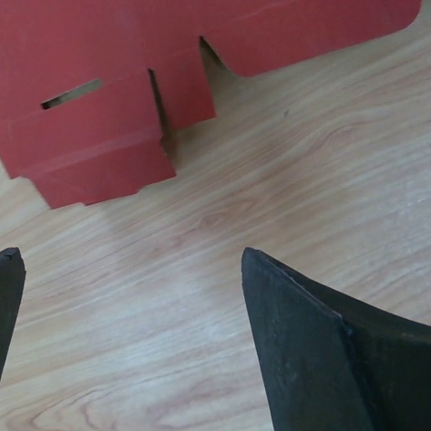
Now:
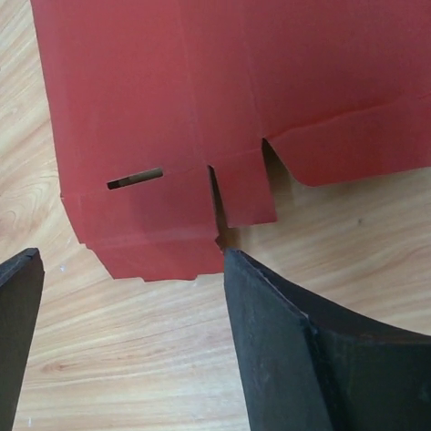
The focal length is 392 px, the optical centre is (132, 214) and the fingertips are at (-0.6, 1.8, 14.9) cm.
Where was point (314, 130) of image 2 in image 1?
[245, 25]
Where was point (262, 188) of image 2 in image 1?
[202, 85]
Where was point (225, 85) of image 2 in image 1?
out of view
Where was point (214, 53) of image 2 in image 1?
out of view
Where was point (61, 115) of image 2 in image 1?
out of view
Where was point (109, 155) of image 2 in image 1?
[42, 73]
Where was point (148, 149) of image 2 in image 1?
[86, 61]
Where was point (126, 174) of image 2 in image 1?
[62, 91]
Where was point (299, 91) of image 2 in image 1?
out of view
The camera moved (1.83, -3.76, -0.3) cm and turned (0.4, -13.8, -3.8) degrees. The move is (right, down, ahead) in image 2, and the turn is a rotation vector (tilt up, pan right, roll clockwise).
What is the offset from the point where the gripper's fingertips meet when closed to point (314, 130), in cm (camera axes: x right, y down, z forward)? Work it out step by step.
In image 1: (245, 25)
Lens distortion: small
Corrected for the turn = (245, 25) rotated by (-0.4, 13.8, 3.8) degrees = (371, 19)
Parallax in y = 19 - 130 = -111 px
Pixels from centre = 19 - 214 = -195 px
Depth = (focal length · move down - pixels from centre · move ahead) / parallax = (392 · (-3.76) - (-195) · (-0.3)) / (-111) = (-1473.92 - 58.5) / (-111) = -1532.42 / (-111) = 13.8 cm
Right of the camera = (x - centre x) · depth / focal length = (314 - 132) · 13.8 / 392 = 6.4 cm
Down from the camera = (y - centre y) · depth / focal length = (130 - 214) · 13.8 / 392 = -3.0 cm
Offset = (right, down, depth) - fingertips = (6.4, -3.0, 13.8) - (-0.6, 1.8, 14.9) = (7.0, -4.8, -1.1) cm
Would the fingertips close on that exact spot? no
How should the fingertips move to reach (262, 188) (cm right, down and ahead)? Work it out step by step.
In image 1: (202, 85)
Lens distortion: small
Corrected for the turn = (202, 85) rotated by (-0.4, 13.8, 3.8) degrees = (315, 86)
Parallax in y = 86 - 188 = -102 px
Pixels from centre = 86 - 214 = -128 px
Depth = (focal length · move down - pixels from centre · move ahead) / parallax = (392 · (-3.76) - (-128) · (-0.3)) / (-102) = (-1473.92 - 38.4) / (-102) = -1512.32 / (-102) = 14.8 cm
Right of the camera = (x - centre x) · depth / focal length = (262 - 132) · 14.8 / 392 = 4.9 cm
Down from the camera = (y - centre y) · depth / focal length = (188 - 214) · 14.8 / 392 = -1.0 cm
Offset = (right, down, depth) - fingertips = (4.9, -1.0, 14.8) - (-0.6, 1.8, 14.9) = (5.5, -2.8, -0.1) cm
Would the fingertips close on that exact spot? no
